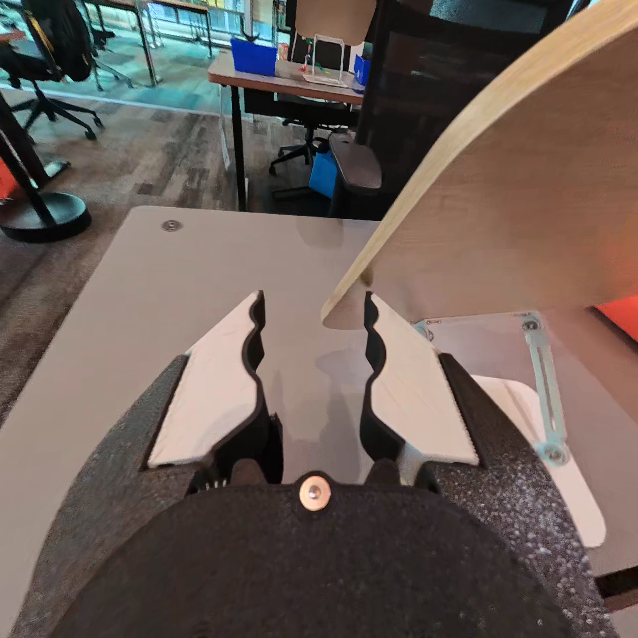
Tell me the distance from the viewpoint to the point at (600, 501).
A. 27.6 centimeters
B. 56.1 centimeters
C. 114.0 centimeters
D. 13.6 centimeters
A
Please tell me the depth of the point at (503, 282) as seen from the camera.
A. 34.4 centimeters
B. 68.7 centimeters
C. 137.2 centimeters
D. 17.2 centimeters
D
Give me the range from the camera to the point at (376, 62).
A. 31.8 centimeters
B. 130.3 centimeters
C. 64.4 centimeters
C
Tell me the distance from the viewpoint to the point at (185, 142).
A. 68.0 centimeters
B. 35.9 centimeters
C. 128.8 centimeters
D. 244.0 centimeters
D
